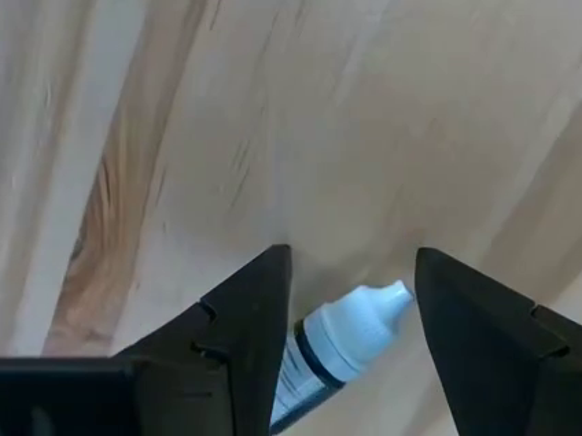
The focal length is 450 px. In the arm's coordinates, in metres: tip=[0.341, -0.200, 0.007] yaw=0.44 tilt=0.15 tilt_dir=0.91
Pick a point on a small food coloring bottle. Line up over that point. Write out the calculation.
Small food coloring bottle: at (336, 346)
Spot straight below the gripper: (357, 264)
Offset right in the picture ≈ -0.005 m
Offset up in the picture ≈ -0.018 m
Picture right, in the arm's axes = (cos(yaw), sin(yaw)) = (cos(0.44), sin(0.44)) = (0.905, 0.426)
Picture up, in the arm's axes = (-sin(yaw), cos(yaw)) = (-0.426, 0.905)
Move = offset right × picture right + offset up × picture up = -0.005 × (0.905, 0.426) + (-0.018) × (-0.426, 0.905) = (0.003, -0.018) m
Target = tip + move = (0.341, -0.200) + (0.003, -0.018) = (0.344, -0.218) m
Length of the move = √(0.003² + (-0.018)²) = 0.018 m
Already lined up (within 0.02 m)? 0.018 < 0.02, so yes
